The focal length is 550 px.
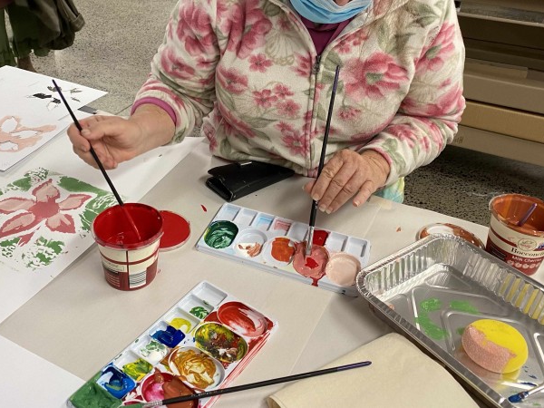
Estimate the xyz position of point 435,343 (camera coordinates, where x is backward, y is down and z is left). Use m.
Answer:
(-0.66, 0.17, -0.20)

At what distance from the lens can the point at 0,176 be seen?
93cm

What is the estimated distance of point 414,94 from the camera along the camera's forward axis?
905mm

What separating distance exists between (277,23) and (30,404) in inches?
25.1

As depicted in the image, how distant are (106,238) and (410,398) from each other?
422 millimetres

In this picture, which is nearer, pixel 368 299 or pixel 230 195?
pixel 368 299

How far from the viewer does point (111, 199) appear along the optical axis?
2.92 ft

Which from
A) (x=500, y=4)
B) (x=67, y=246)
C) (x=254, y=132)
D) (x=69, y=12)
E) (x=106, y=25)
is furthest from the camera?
(x=106, y=25)

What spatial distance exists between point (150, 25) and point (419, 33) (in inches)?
96.8

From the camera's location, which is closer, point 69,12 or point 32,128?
point 32,128

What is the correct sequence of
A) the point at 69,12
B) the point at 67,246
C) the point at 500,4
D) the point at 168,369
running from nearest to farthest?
the point at 168,369 → the point at 67,246 → the point at 500,4 → the point at 69,12

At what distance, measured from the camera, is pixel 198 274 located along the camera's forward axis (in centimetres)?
76

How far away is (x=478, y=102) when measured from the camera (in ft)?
6.41

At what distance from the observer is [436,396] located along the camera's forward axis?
0.60m

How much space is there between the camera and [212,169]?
956 mm

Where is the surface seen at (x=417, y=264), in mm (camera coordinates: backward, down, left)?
(-796, 87, -210)

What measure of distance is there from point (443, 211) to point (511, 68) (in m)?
0.55

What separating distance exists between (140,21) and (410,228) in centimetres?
261

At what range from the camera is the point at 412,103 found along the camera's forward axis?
92 centimetres

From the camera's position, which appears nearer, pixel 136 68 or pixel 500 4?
pixel 500 4

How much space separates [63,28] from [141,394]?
204 centimetres

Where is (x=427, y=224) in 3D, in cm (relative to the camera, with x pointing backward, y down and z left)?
(-89, 3, -25)

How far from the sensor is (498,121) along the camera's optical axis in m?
1.95
